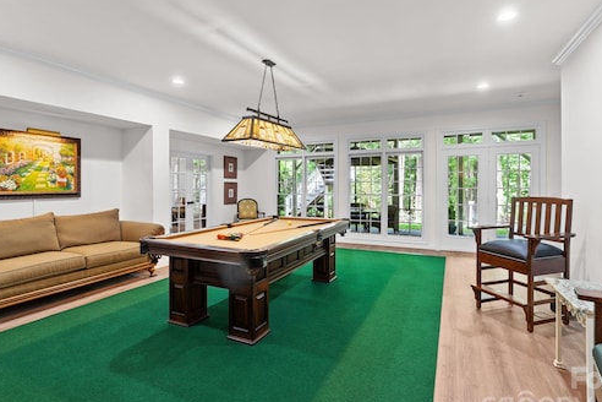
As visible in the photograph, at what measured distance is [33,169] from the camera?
407 cm

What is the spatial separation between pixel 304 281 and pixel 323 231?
996mm

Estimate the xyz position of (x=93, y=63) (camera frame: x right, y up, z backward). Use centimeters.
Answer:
(-232, 155, -358)

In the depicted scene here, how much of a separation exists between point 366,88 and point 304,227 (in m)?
2.22

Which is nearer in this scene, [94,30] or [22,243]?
[94,30]

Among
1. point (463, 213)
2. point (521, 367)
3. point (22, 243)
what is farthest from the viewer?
point (463, 213)

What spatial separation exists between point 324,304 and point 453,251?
3562mm

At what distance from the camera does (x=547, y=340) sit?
267 cm

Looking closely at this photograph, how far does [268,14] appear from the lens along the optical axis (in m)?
2.52

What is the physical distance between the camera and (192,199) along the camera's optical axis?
6566 millimetres

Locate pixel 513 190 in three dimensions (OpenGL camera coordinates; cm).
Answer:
(357, 19, -542)

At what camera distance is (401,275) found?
4.51 metres

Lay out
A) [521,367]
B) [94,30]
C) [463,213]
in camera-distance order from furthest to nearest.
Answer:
[463,213] → [94,30] → [521,367]

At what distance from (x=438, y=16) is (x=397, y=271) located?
3.28 m

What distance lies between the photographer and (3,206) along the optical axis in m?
3.86

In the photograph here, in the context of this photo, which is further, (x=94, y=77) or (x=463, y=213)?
(x=463, y=213)

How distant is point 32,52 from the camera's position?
3259 millimetres

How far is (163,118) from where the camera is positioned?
492 centimetres

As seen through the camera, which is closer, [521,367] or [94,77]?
[521,367]

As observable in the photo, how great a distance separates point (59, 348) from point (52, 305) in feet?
3.71

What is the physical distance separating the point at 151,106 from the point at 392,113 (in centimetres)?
416

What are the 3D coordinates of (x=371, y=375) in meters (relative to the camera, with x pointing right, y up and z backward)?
(0.47, -1.13, -2.23)

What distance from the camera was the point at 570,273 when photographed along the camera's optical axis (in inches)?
127
